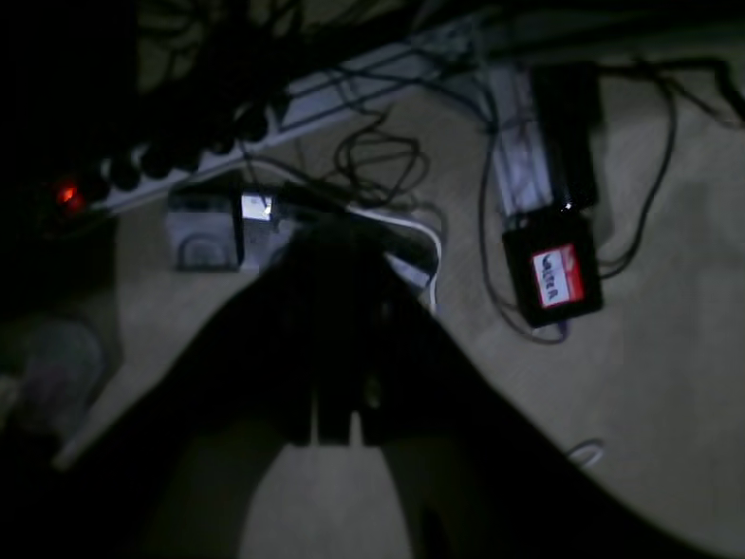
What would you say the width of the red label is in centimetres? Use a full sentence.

For the red label, the width is 5.4cm.

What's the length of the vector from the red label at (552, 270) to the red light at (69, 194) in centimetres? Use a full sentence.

The Euclidean distance from the red label to the red light measures 58.8cm.

